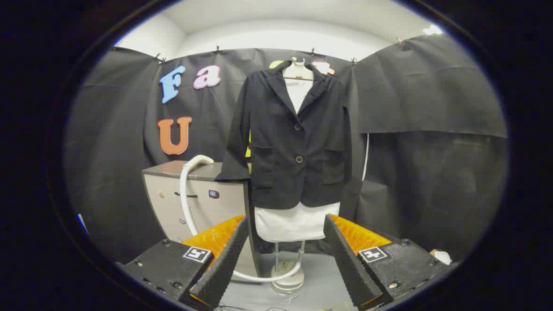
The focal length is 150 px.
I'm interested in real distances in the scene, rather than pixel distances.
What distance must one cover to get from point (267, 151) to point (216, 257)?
46.4 cm

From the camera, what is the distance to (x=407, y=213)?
509 mm

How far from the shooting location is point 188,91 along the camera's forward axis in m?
0.887

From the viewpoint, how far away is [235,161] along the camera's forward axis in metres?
0.569

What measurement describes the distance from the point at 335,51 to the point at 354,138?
0.935m

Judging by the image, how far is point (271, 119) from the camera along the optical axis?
1.718 ft

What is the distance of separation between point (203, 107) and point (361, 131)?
113.0cm

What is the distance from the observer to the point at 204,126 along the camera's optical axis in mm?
942

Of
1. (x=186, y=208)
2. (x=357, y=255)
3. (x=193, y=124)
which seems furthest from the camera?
(x=193, y=124)

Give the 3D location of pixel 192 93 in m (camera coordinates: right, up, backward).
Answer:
(-0.634, 0.524, -0.894)

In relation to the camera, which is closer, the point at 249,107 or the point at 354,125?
the point at 249,107

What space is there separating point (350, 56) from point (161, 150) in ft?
6.139

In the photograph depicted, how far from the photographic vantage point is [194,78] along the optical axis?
2.869 feet

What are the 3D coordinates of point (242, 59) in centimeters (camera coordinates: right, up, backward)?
(-28.1, 84.5, -89.7)

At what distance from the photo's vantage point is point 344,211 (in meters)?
1.035

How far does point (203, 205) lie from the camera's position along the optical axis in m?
0.537

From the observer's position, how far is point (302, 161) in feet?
1.705

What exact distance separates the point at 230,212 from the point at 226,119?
27.22 inches

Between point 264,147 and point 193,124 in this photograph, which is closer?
point 264,147

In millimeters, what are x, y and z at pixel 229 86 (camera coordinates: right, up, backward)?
(-343, 560, -920)

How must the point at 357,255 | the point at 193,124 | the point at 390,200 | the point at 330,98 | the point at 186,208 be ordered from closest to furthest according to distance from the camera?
1. the point at 357,255
2. the point at 186,208
3. the point at 330,98
4. the point at 390,200
5. the point at 193,124

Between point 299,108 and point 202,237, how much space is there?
518 millimetres

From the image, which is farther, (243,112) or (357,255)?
(243,112)
